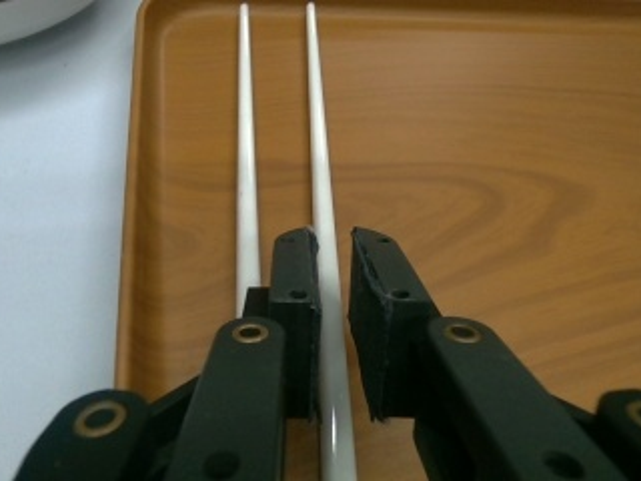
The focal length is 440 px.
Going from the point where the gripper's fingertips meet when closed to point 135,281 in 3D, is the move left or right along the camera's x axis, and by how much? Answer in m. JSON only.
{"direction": "left", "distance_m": 0.046}

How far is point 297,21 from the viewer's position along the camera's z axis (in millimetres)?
199

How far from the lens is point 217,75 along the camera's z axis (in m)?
0.168

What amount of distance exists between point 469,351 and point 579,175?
0.135 metres

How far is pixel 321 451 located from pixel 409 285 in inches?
1.40

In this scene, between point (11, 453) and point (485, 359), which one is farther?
point (11, 453)

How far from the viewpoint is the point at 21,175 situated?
5.06 inches

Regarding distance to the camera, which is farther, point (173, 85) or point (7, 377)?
point (173, 85)

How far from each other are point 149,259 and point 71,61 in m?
0.103

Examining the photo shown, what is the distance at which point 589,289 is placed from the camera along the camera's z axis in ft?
0.458

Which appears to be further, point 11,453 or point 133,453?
point 11,453

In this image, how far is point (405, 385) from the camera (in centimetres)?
7.8

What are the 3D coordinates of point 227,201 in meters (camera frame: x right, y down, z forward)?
(-0.029, -0.012, 0.134)

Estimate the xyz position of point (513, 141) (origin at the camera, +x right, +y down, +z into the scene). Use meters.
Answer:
(0.075, -0.039, 0.175)

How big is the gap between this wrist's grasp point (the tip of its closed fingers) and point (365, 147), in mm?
63

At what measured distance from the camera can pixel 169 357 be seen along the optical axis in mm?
104

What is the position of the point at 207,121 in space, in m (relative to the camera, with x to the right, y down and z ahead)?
(-0.041, -0.043, 0.152)

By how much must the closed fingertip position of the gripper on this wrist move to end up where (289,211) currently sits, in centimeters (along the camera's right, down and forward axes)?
(-1.0, -1.6, 2.0)

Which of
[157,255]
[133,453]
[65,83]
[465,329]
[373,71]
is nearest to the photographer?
[133,453]

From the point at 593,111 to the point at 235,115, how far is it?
0.155 meters

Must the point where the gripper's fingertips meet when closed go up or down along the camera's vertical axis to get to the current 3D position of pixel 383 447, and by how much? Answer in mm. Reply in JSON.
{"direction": "down", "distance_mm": 39}

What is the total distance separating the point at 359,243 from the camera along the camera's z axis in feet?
0.318

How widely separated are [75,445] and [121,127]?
12.5 cm

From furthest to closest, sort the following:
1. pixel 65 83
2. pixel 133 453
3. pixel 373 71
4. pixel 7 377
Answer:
pixel 373 71
pixel 65 83
pixel 7 377
pixel 133 453

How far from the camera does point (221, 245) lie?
124 mm

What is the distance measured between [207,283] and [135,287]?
0.79 inches

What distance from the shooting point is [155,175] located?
0.436ft
